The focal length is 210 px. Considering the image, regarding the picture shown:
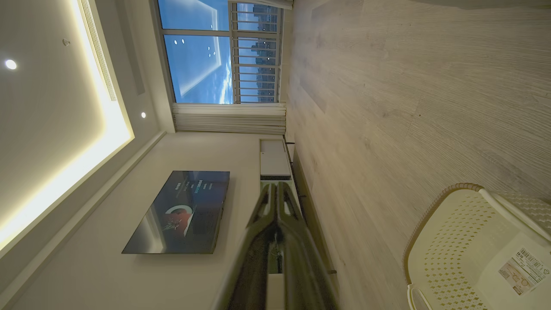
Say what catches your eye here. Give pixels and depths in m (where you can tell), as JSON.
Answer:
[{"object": "tall window", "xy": [202, 51]}, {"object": "flat television", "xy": [180, 210], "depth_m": 2.171}]

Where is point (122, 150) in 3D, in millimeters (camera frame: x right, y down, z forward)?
(-2314, -65, 3217)

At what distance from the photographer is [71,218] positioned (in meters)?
2.283

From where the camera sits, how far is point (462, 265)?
1.598ft

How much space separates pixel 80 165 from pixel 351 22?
340.1cm

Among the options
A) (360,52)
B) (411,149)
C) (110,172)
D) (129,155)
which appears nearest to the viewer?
(411,149)

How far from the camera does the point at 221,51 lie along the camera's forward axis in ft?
13.142

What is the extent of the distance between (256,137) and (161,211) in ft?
7.242

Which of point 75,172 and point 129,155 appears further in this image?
point 129,155

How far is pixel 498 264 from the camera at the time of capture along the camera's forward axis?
0.425 m

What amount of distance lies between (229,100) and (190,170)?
79.57 inches

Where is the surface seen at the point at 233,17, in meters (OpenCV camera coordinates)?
(-0.731, -2.445, 3.745)

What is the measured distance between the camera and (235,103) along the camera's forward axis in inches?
171.06

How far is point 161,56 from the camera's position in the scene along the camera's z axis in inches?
149.91

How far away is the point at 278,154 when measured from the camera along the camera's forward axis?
103.51 inches

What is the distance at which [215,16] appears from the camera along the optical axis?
3772 millimetres

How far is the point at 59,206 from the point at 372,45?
3149 millimetres

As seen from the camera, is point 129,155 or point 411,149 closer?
point 411,149
